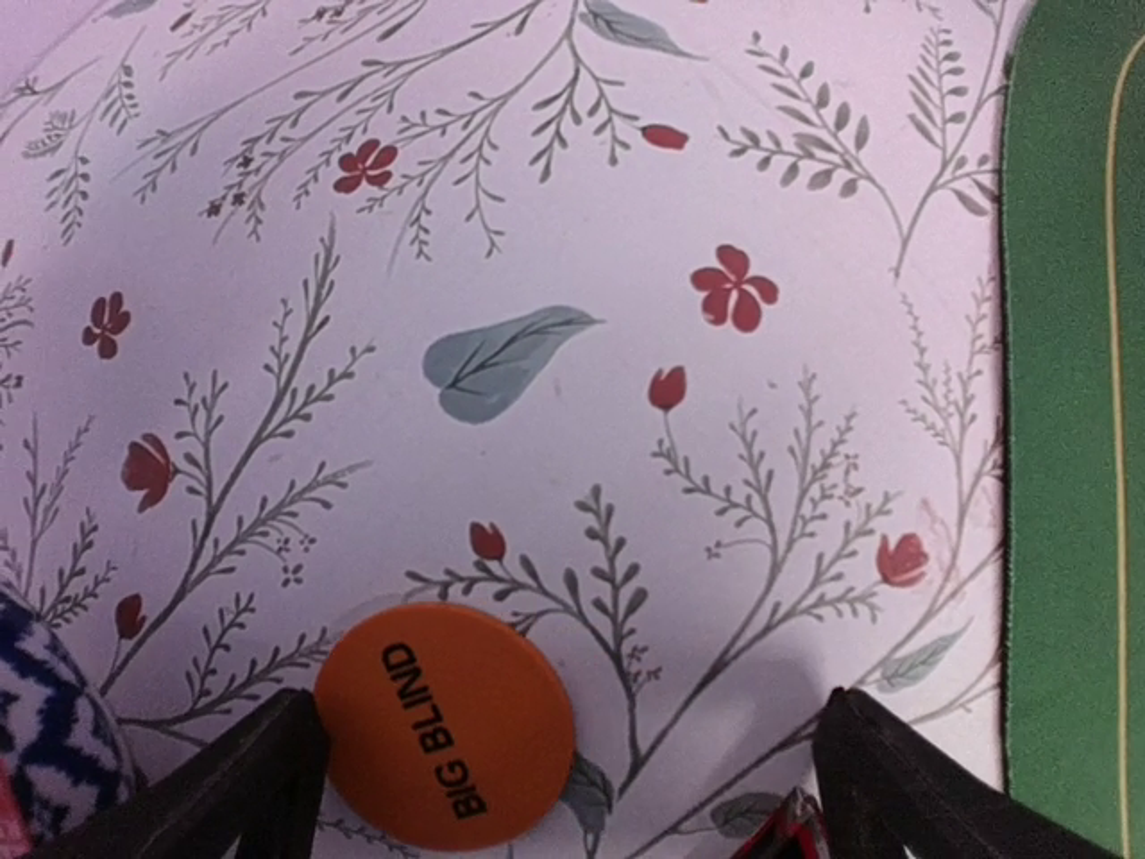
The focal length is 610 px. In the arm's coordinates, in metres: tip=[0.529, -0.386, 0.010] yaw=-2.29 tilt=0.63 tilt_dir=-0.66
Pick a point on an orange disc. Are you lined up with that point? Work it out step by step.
Orange disc: at (448, 714)
Where the gripper would land, going straight down: (570, 727)
Gap right in the picture ~ -0.021 m
Gap up in the picture ~ 0.001 m
Picture right, in the arm's axes = (cos(yaw), sin(yaw)) = (cos(-2.29), sin(-2.29)) = (-0.659, -0.752)
Picture up, in the arm's axes = (-sin(yaw), cos(yaw)) = (0.752, -0.659)
Move = gap right * picture right + gap up * picture up = -0.021 * (-0.659, -0.752) + 0.001 * (0.752, -0.659) = (0.015, 0.015) m
New position = tip + move = (0.529, -0.386) + (0.015, 0.015) = (0.544, -0.371) m
Distance to move = sqrt(0.015**2 + 0.015**2) = 0.021 m
Lined up (within 0.02 m)? 0.021 >= 0.02, so no
